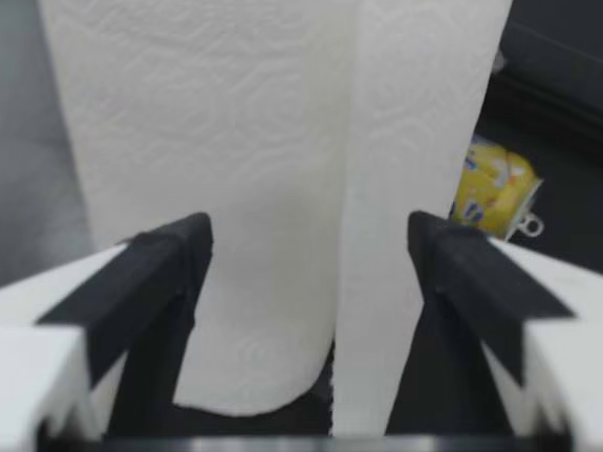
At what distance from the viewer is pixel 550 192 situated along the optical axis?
50.5 cm

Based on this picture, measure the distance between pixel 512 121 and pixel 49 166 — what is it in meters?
0.370

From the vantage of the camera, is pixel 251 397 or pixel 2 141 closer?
pixel 251 397

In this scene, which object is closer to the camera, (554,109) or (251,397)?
(251,397)

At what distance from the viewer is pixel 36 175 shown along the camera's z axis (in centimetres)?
47.6

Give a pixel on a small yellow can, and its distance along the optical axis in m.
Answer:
[495, 199], 0.408 m

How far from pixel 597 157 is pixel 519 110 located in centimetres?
7.3

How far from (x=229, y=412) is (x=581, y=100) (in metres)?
0.409

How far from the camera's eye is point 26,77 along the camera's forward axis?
22.11 inches

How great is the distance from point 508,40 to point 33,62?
410 millimetres

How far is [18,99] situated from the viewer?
0.538 meters

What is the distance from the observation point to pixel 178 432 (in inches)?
13.40

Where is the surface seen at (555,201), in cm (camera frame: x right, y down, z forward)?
(18.9, -1.8, 49.8)

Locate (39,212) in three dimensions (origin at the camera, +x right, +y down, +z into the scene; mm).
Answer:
(-177, -9, 450)

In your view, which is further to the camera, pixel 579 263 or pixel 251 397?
pixel 579 263

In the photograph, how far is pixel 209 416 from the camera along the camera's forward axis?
0.347m

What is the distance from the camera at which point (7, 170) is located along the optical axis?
479 millimetres

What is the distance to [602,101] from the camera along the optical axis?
0.554 metres
